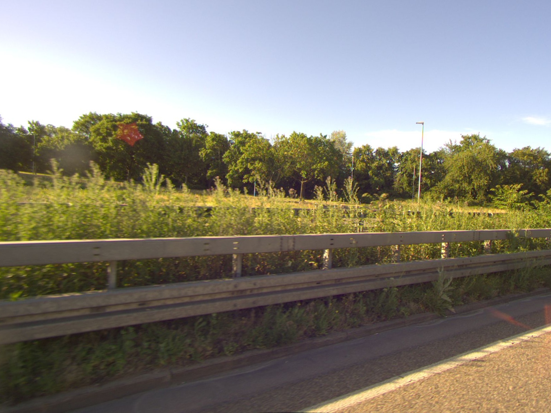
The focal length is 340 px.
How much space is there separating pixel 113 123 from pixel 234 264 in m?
67.4

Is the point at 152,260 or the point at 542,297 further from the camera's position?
the point at 542,297

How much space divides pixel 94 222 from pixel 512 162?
93720mm

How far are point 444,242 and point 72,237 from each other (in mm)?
5549

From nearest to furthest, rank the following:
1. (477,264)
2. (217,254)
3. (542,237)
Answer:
(217,254) → (477,264) → (542,237)

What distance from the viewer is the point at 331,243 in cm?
444

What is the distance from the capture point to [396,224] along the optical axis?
593 cm

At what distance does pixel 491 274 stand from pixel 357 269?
350 cm

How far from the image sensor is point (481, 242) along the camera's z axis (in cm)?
731

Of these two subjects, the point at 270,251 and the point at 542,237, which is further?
the point at 542,237

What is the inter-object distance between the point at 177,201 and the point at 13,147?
6717cm

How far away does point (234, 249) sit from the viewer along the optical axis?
3.78m

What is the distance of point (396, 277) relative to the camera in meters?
4.65

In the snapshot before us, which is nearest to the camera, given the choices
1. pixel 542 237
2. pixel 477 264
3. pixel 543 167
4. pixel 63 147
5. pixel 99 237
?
pixel 99 237

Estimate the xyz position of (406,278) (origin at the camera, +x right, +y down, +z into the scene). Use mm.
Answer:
(1897, 1007, 4805)

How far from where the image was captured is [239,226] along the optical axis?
438cm

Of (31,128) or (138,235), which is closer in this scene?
(138,235)

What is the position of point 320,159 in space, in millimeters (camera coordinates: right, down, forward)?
(9173, -9219, 69016)

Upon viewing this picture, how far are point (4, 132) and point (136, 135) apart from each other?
64.4ft

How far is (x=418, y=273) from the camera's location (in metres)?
4.98

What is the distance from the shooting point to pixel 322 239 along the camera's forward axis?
429 cm

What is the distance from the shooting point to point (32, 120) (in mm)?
82255

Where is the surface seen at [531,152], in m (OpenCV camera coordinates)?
(59.90, -12.20, 75.96)
